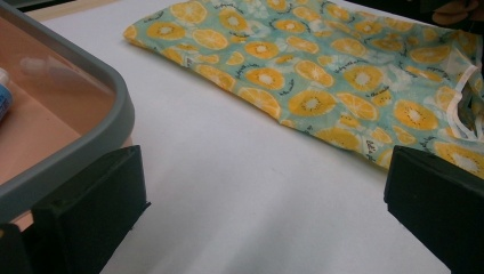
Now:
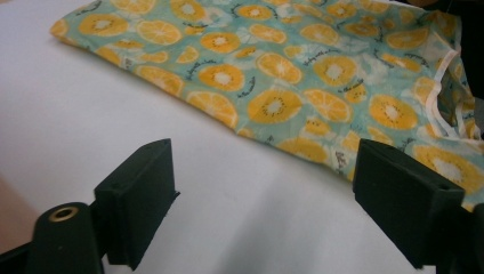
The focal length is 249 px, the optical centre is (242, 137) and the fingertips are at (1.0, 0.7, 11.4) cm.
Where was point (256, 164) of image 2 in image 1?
[297, 148]
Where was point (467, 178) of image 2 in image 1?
[482, 170]
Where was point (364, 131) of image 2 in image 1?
[390, 129]
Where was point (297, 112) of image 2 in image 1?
[332, 108]
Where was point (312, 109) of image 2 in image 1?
[344, 107]
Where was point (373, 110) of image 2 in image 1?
[398, 112]
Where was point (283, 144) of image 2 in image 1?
[321, 132]
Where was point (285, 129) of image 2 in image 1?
[322, 120]
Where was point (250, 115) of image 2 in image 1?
[291, 110]
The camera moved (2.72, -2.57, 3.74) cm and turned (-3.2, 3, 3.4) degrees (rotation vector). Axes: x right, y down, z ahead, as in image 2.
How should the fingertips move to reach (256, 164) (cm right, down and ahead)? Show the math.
Same point in image 1: (297, 148)
Lens distortion: small
Corrected for the turn = (297, 148) rotated by (3.2, -3, -3.4) degrees = (284, 131)
Parallax in y = 131 - 164 = -33 px
Pixels from centre = 131 - 137 = -6 px
Depth = (focal length * move down - pixels from centre * move ahead) / parallax = (249 * (-2.57) - (-6) * 3.74) / (-33) = (-639.93 - (-22.44)) / (-33) = -617.49 / (-33) = 18.7 cm
Right of the camera = (x - centre x) * depth / focal length = (256 - 242) * 18.7 / 249 = 1.1 cm
Down from the camera = (y - centre y) * depth / focal length = (164 - 137) * 18.7 / 249 = 2.0 cm
Offset = (right, down, depth) - fingertips = (1.1, 2.0, 18.7) - (1.0, 0.7, 11.4) = (0.1, 1.3, 7.3) cm
Is that point where the fingertips would close? no
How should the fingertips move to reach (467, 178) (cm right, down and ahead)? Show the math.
Same point in image 1: (482, 170)
Lens distortion: small
Corrected for the turn = (482, 170) rotated by (3.2, -3, -3.4) degrees = (458, 142)
Parallax in y = 142 - 178 = -36 px
Pixels from centre = 142 - 137 = 5 px
Depth = (focal length * move down - pixels from centre * move ahead) / parallax = (249 * (-2.57) - 5 * 3.74) / (-36) = (-639.93 - 18.7) / (-36) = -658.63 / (-36) = 18.3 cm
Right of the camera: about 16.8 cm
Down from the camera: about 3.1 cm
Offset = (right, down, depth) - fingertips = (16.8, 3.1, 18.3) - (1.0, 0.7, 11.4) = (15.8, 2.4, 6.9) cm
Is that point where the fingertips would close? no
